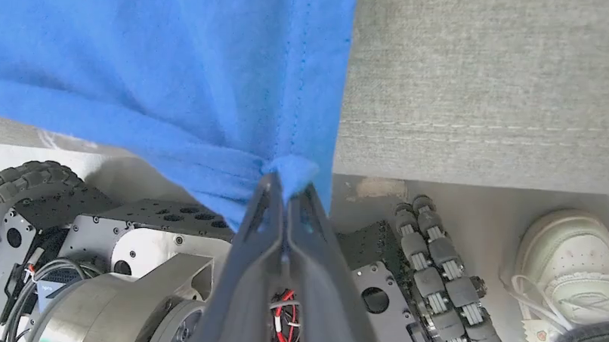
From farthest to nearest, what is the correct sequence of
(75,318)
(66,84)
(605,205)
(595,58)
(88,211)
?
(88,211)
(605,205)
(75,318)
(66,84)
(595,58)

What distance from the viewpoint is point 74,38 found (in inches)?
5.02

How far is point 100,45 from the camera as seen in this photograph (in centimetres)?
12.4

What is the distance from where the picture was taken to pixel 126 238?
1.339 feet

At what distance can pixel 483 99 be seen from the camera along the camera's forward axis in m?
0.13

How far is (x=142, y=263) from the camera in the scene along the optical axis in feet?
1.33

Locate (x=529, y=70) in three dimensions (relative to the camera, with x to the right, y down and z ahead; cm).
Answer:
(7.2, -3.2, 12.0)

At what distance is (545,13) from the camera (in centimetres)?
10.9

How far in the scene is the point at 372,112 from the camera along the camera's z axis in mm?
139

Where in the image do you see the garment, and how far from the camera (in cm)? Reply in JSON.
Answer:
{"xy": [106, 17], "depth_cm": 11.9}

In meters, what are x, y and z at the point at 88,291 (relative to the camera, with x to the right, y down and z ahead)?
(-0.184, 0.103, 0.316)

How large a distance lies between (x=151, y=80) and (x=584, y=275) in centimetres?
41.7

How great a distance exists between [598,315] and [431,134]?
33.9 cm

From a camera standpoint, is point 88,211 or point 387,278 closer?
point 387,278

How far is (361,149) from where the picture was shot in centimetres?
15.4

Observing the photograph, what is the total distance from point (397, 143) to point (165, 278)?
27.5 centimetres

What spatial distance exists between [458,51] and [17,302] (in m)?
0.57

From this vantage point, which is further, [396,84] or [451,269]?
[451,269]
